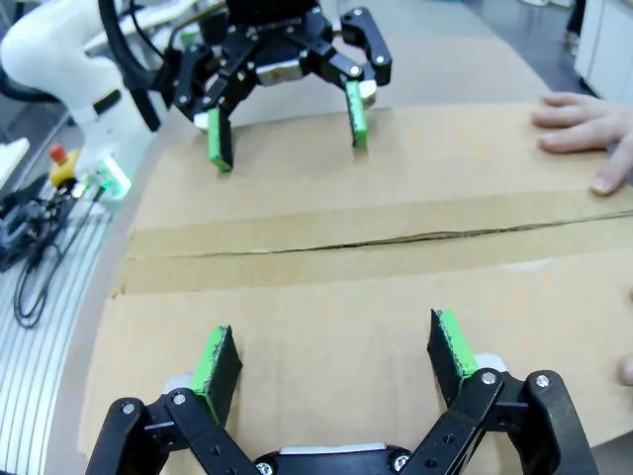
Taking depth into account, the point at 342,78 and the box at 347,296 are 6.3 inches apart.
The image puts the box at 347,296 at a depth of 6.5 inches.
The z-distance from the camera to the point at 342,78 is 9.4 inches.
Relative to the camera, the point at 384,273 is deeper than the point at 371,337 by 0.9 inches.
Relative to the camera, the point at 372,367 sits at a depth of 5.6 inches.
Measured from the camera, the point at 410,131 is 9.4 inches away.
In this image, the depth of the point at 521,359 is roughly 5.2 inches.
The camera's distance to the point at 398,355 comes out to 5.6 inches.
